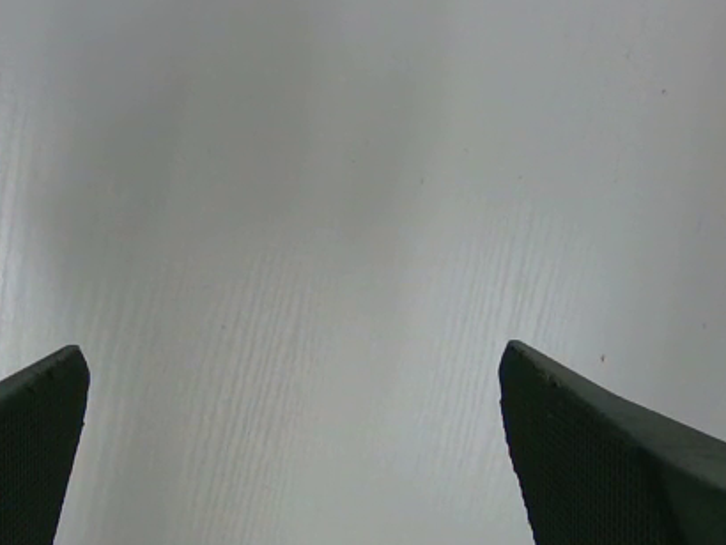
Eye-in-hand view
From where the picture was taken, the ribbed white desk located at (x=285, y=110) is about 11.2 in away.
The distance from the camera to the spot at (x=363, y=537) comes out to 13.1 in.
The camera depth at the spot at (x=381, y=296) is 12.4 in.
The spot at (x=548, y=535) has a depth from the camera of 4.9 in.
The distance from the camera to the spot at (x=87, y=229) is 10.3 in.
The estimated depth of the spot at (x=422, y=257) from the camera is 12.6 in.
